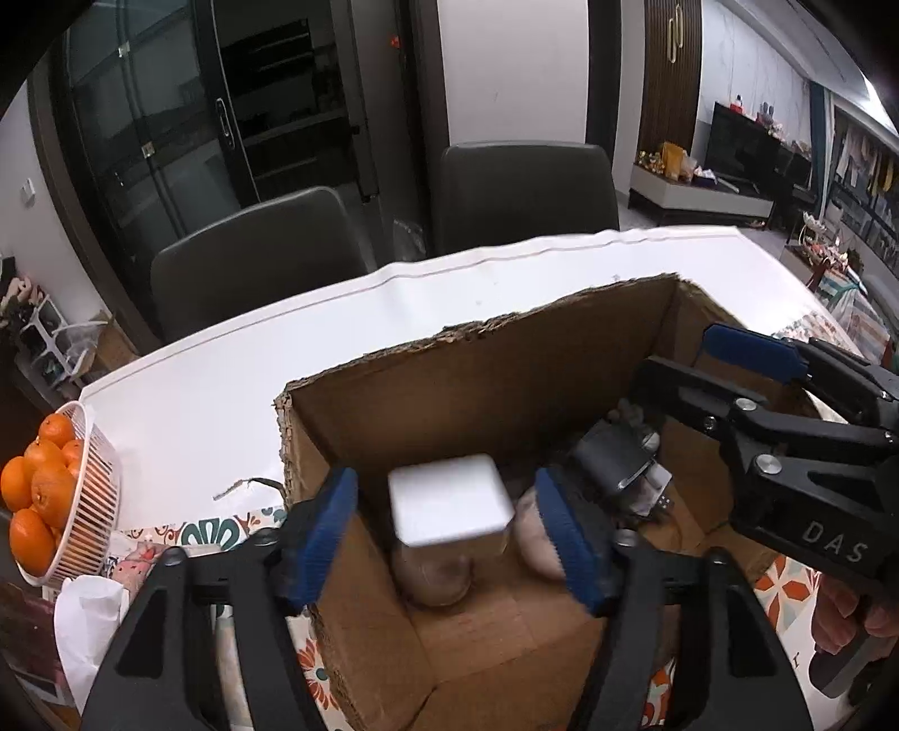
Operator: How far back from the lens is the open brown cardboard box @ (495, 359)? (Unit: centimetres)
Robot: ~16.5 centimetres.
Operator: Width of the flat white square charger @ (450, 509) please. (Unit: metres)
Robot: ~0.061 metres.
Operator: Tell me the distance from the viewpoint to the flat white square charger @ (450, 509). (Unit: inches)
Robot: ~6.5 inches.
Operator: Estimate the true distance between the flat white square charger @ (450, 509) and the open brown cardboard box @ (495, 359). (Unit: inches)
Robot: ~3.1 inches.
